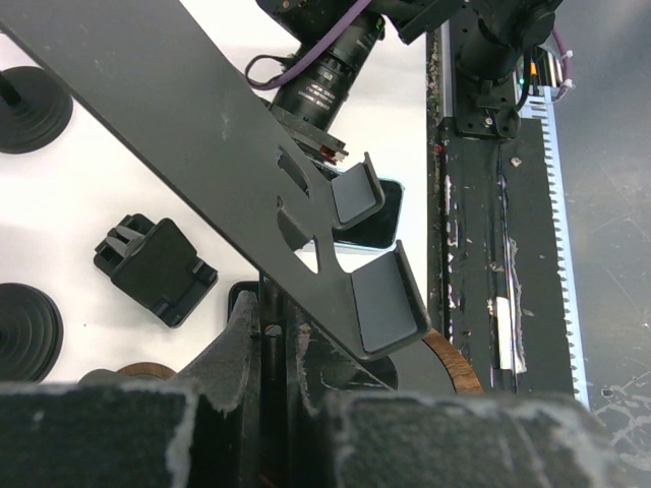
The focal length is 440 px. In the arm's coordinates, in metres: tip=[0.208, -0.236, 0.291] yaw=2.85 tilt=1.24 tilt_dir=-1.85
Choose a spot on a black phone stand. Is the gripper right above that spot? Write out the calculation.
Black phone stand: at (1, 348)
Spot straight below the gripper: (292, 371)
Error right in the picture ≈ -0.268 m
Error up in the picture ≈ 0.020 m
Picture right, in the arm's axes = (cos(yaw), sin(yaw)) = (cos(2.85), sin(2.85)) = (-0.958, 0.287)
Picture up, in the arm's axes = (-sin(yaw), cos(yaw)) = (-0.287, -0.958)
Move = error right × picture right + error up × picture up = -0.268 × (-0.958, 0.287) + 0.020 × (-0.287, -0.958) = (0.251, -0.096) m
Goal = tip + move = (0.208, -0.236) + (0.251, -0.096) = (0.459, -0.332) m
Distance to move = √(0.251² + (-0.096)²) = 0.269 m
Lined up (within 0.02 m)? 0.269 ≥ 0.02, so no
